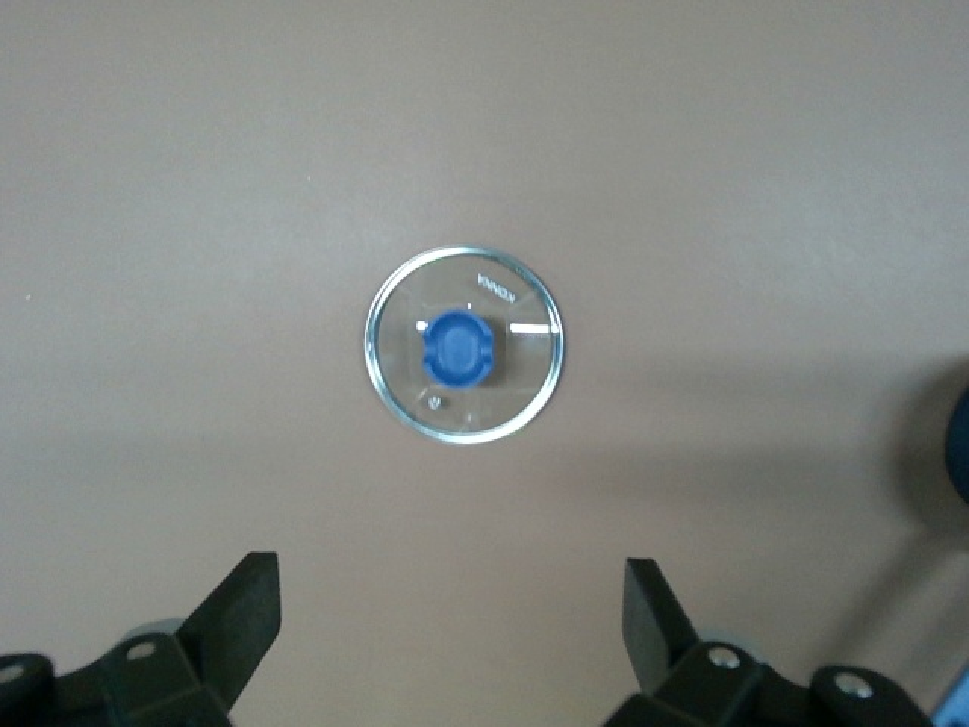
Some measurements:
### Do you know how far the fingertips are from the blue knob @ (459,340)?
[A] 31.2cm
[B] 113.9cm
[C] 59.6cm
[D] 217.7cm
A

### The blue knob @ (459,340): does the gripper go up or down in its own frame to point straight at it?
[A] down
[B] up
B

